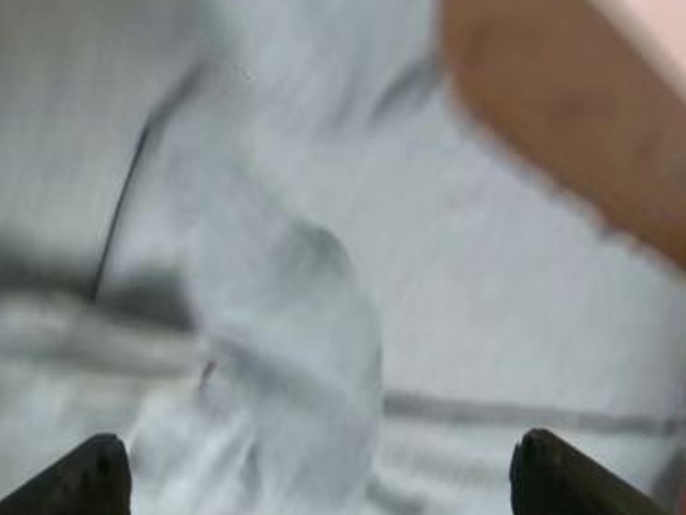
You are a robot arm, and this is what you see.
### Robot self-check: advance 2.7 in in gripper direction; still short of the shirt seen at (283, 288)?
yes

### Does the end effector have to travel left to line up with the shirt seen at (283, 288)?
yes

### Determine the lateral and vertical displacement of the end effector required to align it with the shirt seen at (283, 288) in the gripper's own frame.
left 0.7 in / down 2.4 in

